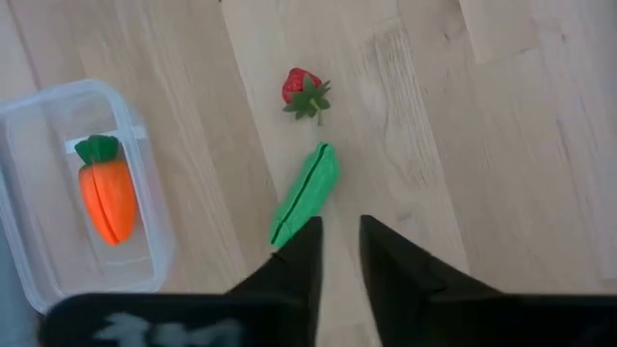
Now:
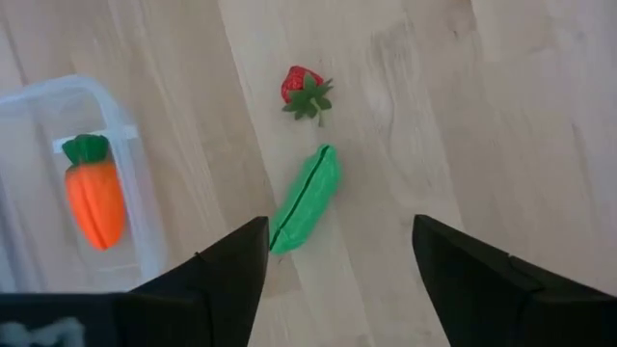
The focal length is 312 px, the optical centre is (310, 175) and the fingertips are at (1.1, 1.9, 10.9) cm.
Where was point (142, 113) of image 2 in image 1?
[150, 114]
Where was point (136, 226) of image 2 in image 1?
[147, 222]
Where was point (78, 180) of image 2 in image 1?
[91, 179]
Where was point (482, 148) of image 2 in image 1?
[474, 148]
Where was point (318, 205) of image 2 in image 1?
[318, 201]
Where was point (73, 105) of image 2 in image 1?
[85, 107]
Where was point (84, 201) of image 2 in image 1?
[97, 199]
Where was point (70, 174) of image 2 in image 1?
[83, 174]
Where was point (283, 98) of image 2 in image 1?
[284, 99]
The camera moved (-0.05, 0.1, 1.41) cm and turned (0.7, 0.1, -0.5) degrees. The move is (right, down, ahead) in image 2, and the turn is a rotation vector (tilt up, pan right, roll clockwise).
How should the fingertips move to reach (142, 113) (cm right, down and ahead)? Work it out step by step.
Same point in image 1: (150, 114)
Lens distortion: small
Without the rotation = (150, 114) rotated by (-0.7, -0.1, 0.5) degrees = (150, 117)
Disparity in x = 150 - 142 = 8 px, too small to triangulate
Depth ≈ 27.7 cm
Right of the camera ≈ -15.1 cm
Down from the camera ≈ -5.6 cm
Offset = (right, down, depth) - fingertips = (-15.1, -5.6, 27.7) - (1.1, 1.9, 10.9) = (-16.2, -7.5, 16.8) cm
Is that point where the fingertips would close? no
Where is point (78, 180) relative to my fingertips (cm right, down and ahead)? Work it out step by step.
Same point in image 1: (91, 179)
Lens distortion: small
Without the rotation = (91, 179) rotated by (-0.7, -0.1, 0.5) degrees = (90, 181)
Disparity in x = 90 - 78 = 12 px
Pixels from centre = 90 - 310 = -220 px
Depth = (focal length * move right - pixels from centre * move ahead) / disparity = (312 * (-0.05) - (-220) * 1.41) / 12 = (-15.6 - (-310.2)) / 12 = 294.6 / 12 = 24.6 cm
Right of the camera ≈ -18.6 cm
Down from the camera ≈ 0.4 cm
Offset = (right, down, depth) - fingertips = (-18.6, 0.4, 24.6) - (1.1, 1.9, 10.9) = (-19.7, -1.5, 13.7) cm
Is that point where the fingertips would close? no
